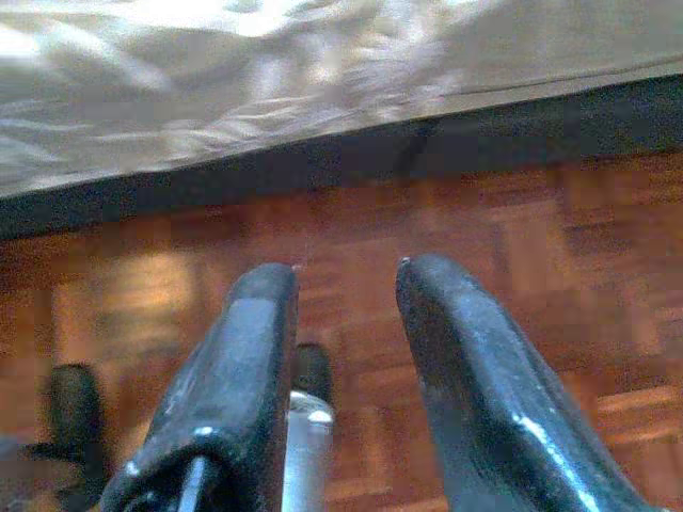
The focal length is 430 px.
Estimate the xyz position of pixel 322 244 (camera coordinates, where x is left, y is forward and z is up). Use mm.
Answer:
(29, 682, 9)

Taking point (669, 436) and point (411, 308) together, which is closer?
point (411, 308)

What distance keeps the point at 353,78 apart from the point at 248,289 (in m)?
0.333

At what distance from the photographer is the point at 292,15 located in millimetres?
287

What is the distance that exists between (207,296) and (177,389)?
649 mm

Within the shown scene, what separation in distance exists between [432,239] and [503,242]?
135 mm

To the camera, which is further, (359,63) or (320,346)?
(320,346)

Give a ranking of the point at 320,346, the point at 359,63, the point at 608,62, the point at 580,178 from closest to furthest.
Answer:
1. the point at 359,63
2. the point at 608,62
3. the point at 320,346
4. the point at 580,178

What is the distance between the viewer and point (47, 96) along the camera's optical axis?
1.038 feet

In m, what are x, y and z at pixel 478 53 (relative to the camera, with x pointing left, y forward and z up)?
(-0.121, 0.375, 0.174)

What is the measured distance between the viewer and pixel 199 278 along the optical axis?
2.240ft

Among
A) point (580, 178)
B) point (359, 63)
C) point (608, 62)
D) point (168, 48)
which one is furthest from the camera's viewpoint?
point (580, 178)

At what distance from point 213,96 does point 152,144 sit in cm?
9.7

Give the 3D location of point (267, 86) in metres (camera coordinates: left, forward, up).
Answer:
(0.061, 0.352, 0.136)

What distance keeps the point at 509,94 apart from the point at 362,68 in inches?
7.40

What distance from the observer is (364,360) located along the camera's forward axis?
669 mm

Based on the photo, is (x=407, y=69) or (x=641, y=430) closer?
(x=407, y=69)

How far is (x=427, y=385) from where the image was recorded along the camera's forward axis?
8.4 cm

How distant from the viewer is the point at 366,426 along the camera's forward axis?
654 mm

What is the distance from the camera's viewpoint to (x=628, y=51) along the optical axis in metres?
0.430

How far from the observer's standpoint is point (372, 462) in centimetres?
65.7

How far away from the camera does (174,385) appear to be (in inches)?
2.40

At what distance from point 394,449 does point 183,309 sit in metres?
0.399
